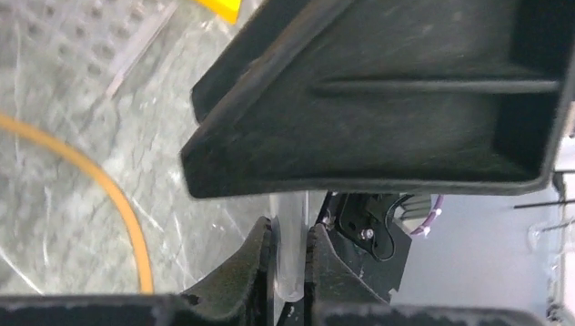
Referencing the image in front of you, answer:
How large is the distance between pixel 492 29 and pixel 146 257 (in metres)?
0.250

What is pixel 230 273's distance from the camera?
0.093 metres

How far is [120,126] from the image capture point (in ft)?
0.925

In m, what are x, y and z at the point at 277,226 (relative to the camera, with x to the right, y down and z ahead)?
(-0.003, 0.020, 0.126)

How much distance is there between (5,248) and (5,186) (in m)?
0.035

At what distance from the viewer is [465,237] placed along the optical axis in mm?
515

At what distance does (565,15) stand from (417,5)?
0.028 m

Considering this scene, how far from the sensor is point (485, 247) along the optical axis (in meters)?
0.540

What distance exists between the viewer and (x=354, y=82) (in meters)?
0.081

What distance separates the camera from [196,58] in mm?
331

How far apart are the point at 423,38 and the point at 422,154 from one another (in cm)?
2.5

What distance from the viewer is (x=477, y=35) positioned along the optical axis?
0.265 ft

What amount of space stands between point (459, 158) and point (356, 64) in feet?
0.107

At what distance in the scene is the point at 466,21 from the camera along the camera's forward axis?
0.080 m

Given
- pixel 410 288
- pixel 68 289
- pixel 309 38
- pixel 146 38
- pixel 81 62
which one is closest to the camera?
pixel 309 38

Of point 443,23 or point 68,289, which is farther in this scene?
point 68,289

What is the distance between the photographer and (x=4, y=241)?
22.8 centimetres

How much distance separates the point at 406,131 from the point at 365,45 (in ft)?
0.069

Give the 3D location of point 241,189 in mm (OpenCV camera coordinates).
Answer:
(-10, 6, 89)

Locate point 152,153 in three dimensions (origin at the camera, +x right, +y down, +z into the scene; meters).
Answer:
(-0.097, -0.007, 0.290)

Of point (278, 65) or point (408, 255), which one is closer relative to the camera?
point (278, 65)

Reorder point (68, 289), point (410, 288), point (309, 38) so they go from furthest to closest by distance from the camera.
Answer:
point (410, 288) > point (68, 289) > point (309, 38)
